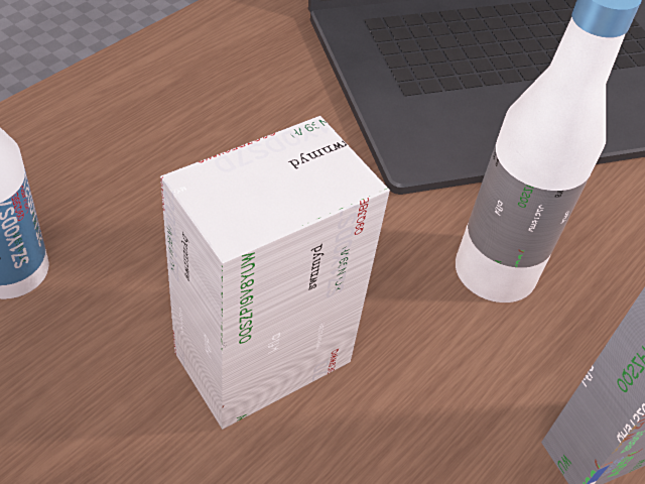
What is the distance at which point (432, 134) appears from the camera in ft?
2.203

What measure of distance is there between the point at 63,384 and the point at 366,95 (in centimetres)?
34.9

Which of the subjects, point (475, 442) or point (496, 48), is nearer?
point (475, 442)

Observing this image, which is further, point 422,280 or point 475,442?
point 422,280

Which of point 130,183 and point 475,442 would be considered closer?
point 475,442

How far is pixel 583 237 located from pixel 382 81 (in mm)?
215

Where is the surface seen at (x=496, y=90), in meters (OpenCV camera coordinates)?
(0.151, -0.132, 0.716)

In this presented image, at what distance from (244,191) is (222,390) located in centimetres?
12.6

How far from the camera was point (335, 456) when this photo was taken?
1.621ft

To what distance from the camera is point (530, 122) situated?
0.475 m

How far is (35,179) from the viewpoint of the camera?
61.5 cm

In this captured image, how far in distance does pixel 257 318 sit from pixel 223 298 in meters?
0.037

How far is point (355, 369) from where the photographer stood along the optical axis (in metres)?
0.535

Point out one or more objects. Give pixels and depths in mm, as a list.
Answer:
- box [269, 264]: 396 mm
- laptop [480, 62]: 738 mm

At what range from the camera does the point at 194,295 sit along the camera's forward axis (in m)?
0.435

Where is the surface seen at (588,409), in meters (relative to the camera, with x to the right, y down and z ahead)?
(0.147, 0.093, 0.458)

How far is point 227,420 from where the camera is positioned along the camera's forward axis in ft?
1.616

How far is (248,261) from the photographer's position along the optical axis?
38.3cm
